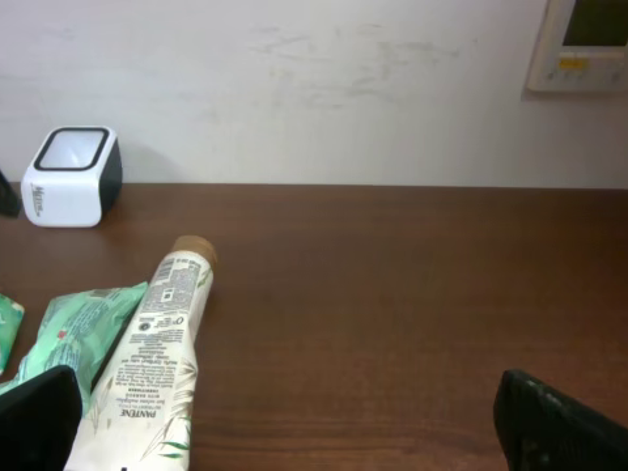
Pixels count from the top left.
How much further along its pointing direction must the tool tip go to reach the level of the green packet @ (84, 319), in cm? around 16.9 centimetres
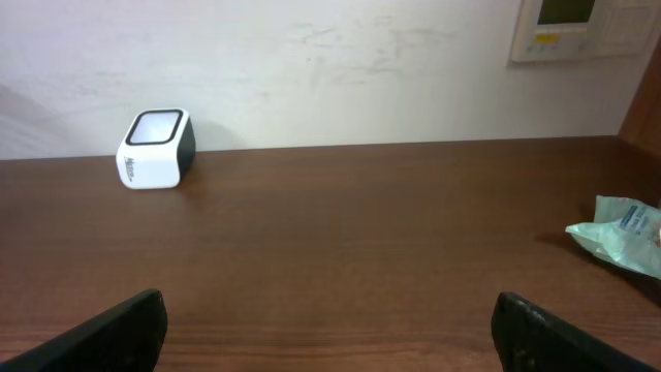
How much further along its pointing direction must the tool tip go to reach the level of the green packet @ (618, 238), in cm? around 20.3 centimetres
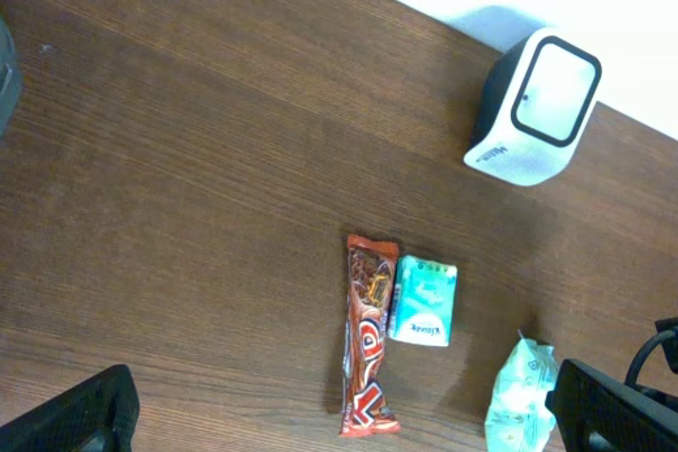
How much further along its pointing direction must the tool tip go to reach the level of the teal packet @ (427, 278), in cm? around 25.6 centimetres
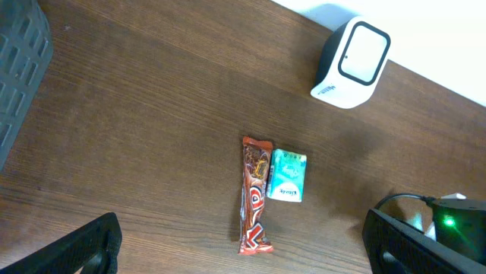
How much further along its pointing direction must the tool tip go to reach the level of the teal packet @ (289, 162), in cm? around 25.5 centimetres
